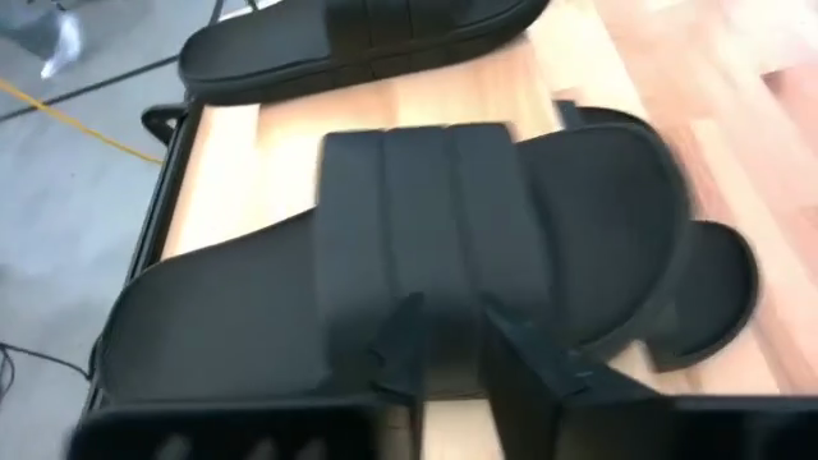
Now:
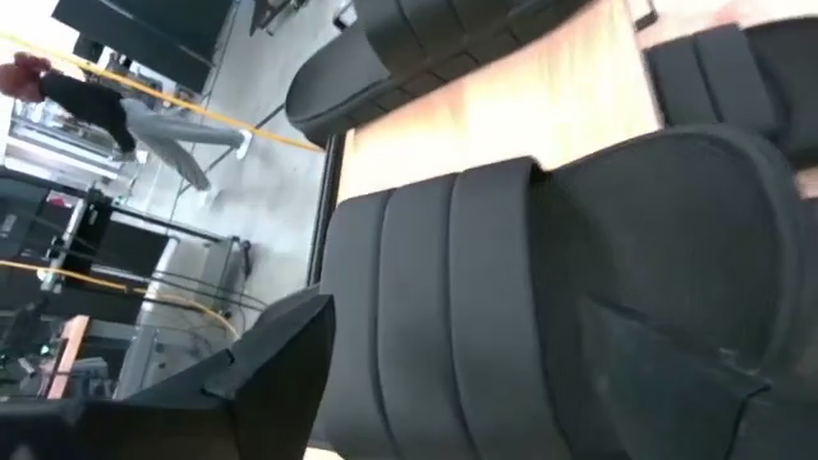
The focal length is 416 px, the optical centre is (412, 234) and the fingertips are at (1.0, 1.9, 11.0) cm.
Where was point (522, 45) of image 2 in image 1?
[452, 65]
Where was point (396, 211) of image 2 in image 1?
[397, 150]
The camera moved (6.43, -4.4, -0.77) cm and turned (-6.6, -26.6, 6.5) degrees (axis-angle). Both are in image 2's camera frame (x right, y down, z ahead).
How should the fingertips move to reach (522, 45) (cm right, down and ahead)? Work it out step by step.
In image 1: (452, 65)
Lens distortion: small
Without the rotation = (452, 65) rotated by (6.6, 26.6, -6.5) degrees = (653, -46)
Parallax in x = 653 − 522 = 131 px
Pixels from centre = 653 − 412 = 241 px
Depth = (focal length × move right − pixels from centre × move ahead) ÷ parallax = (416 × 6.43 − 241 × (-0.77)) ÷ 131 = (2674.88 − (-185.57)) ÷ 131 = 2860.45 ÷ 131 = 21.8 cm
Right of the camera = (x − centre x) × depth ÷ focal length = (522 − 412) × 21.8 ÷ 416 = 5.8 cm
Down from the camera = (y − centre y) × depth ÷ focal length = (45 − 234) × 21.8 ÷ 416 = -9.9 cm
From the fingertips = (right, down, depth) − fingertips = (5.8, -9.9, 21.8) − (1.0, 1.9, 11.0) = (4.8, -11.8, 10.8) cm
Would closing now pinch that exact spot? no
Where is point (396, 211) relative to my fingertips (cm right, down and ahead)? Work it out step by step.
In image 1: (397, 150)
Lens distortion: small
Without the rotation = (397, 150) rotated by (6.6, 26.6, -6.5) degrees = (590, 78)
Parallax in x = 590 − 396 = 194 px
Pixels from centre = 590 − 412 = 178 px
Depth = (focal length × move right − pixels from centre × move ahead) ÷ parallax = (416 × 6.43 − 178 × (-0.77)) ÷ 194 = (2674.88 − (-137.06)) ÷ 194 = 2811.94 ÷ 194 = 14.5 cm
Right of the camera = (x − centre x) × depth ÷ focal length = (396 − 412) × 14.5 ÷ 416 = -0.6 cm
Down from the camera = (y − centre y) × depth ÷ focal length = (211 − 234) × 14.5 ÷ 416 = -0.8 cm
From the fingertips = (right, down, depth) − fingertips = (-0.6, -0.8, 14.5) − (1.0, 1.9, 11.0) = (-1.6, -2.7, 3.5) cm
Would closing now pinch that exact spot? no
